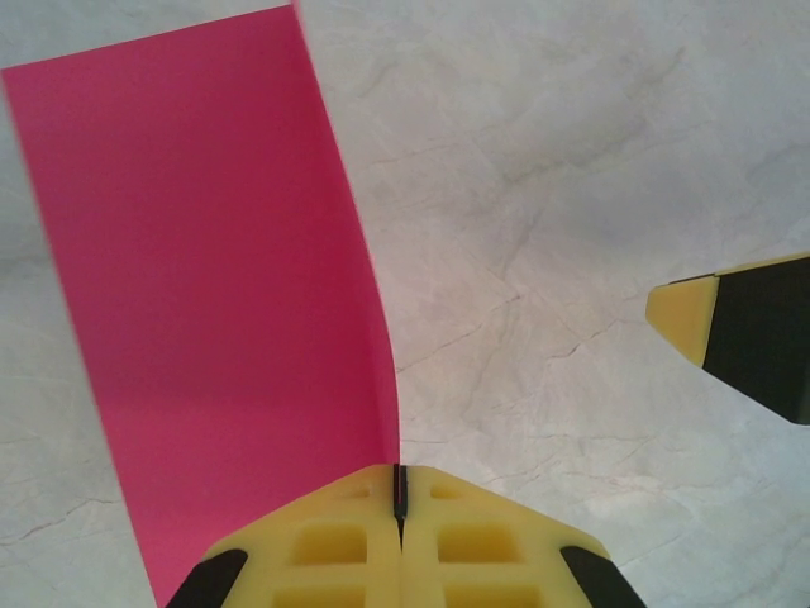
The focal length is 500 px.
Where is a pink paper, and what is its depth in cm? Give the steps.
Position in the image: (181, 151)
Opposite edges: (79, 338), (366, 254)
Size in pixels = √((366 - 79)² + (338 - 254)²) = 299 px
Real size ≈ 15.4 cm
Depth = focal length × real size / size in pixels = 500 × 15.4 / 299 = 25.8 cm
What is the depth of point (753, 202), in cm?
43.2
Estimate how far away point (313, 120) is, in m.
0.30
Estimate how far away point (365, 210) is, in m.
0.30
